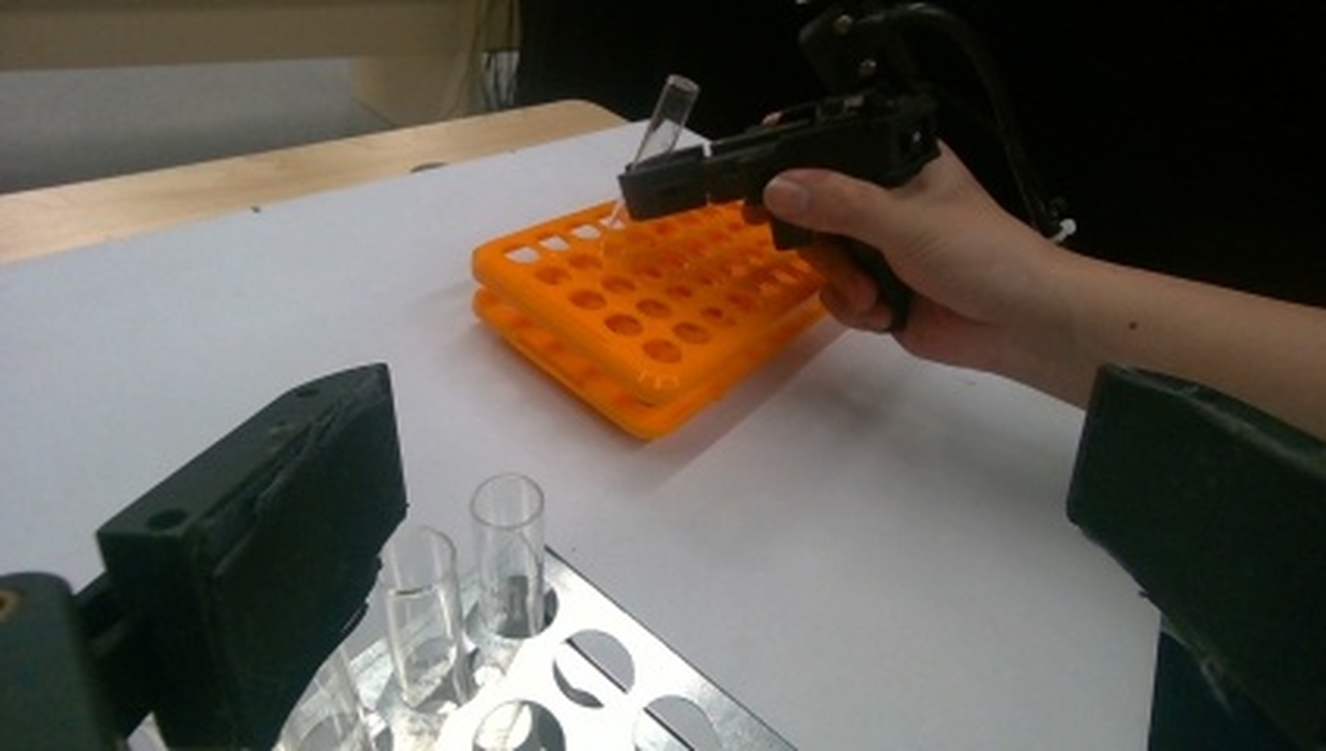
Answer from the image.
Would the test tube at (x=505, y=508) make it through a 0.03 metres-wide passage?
yes
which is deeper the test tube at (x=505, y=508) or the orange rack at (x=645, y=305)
The orange rack is deeper.
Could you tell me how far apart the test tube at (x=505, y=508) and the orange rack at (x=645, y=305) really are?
About 19.1 centimetres apart.
